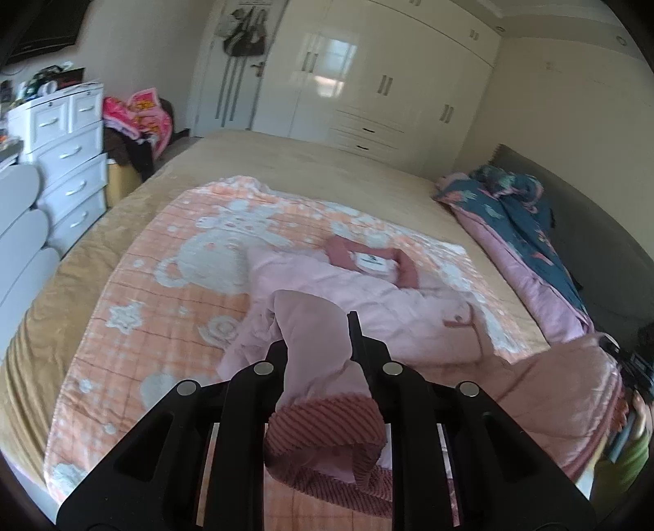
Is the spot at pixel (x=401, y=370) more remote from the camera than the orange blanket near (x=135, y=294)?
No.
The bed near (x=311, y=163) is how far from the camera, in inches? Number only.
46.7
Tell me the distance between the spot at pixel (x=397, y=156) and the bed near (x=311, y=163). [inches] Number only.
71.4
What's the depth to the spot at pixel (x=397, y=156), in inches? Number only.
102.6
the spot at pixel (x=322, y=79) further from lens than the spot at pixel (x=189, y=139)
No.
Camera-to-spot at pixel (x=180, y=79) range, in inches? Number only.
75.7
